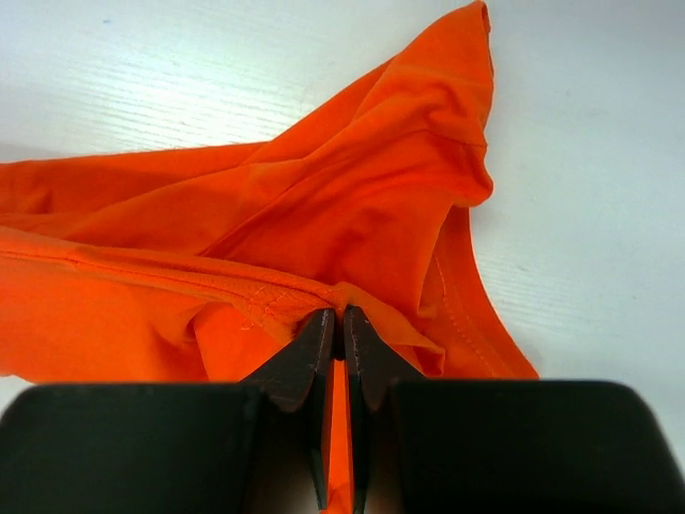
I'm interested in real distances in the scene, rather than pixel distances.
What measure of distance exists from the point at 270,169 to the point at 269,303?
77 millimetres

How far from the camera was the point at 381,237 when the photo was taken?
0.21 meters

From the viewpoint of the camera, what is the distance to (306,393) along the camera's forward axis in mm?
70

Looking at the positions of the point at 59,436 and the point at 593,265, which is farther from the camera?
the point at 593,265

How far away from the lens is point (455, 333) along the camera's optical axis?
22.6 centimetres

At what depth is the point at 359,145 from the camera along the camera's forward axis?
0.649ft

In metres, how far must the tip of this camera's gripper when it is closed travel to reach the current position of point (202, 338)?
0.08

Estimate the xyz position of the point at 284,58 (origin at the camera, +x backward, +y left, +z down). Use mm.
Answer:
(-234, 30, -110)

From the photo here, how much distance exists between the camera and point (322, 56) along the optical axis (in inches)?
9.21

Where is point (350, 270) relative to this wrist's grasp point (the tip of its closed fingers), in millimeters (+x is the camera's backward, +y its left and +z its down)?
(-66, -6, -13)

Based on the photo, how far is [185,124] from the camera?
23.4 cm

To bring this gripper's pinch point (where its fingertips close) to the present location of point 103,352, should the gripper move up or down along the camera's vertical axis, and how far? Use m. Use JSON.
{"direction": "down", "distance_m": 0.026}

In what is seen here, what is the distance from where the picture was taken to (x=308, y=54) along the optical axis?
0.23 metres

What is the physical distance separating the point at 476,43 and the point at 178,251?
0.18 m

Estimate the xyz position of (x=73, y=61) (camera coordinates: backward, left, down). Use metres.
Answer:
(-0.232, 0.148, -0.108)

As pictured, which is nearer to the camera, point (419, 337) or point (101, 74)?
point (419, 337)

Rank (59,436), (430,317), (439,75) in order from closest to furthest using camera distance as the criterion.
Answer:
1. (59,436)
2. (439,75)
3. (430,317)

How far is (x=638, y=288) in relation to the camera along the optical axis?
0.789 ft

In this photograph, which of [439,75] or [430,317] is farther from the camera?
[430,317]

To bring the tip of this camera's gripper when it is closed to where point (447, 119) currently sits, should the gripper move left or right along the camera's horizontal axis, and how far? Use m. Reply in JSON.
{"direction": "right", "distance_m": 0.050}

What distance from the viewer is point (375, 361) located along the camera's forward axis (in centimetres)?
9.1

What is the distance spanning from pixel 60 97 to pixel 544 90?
27.2cm

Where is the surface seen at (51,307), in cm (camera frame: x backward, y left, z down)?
(-19.5, 13.4, 2.5)

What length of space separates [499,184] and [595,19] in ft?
0.35

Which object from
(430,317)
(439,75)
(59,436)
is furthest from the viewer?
(430,317)

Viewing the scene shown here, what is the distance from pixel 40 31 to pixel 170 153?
0.10 metres

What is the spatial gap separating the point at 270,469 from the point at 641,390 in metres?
0.28
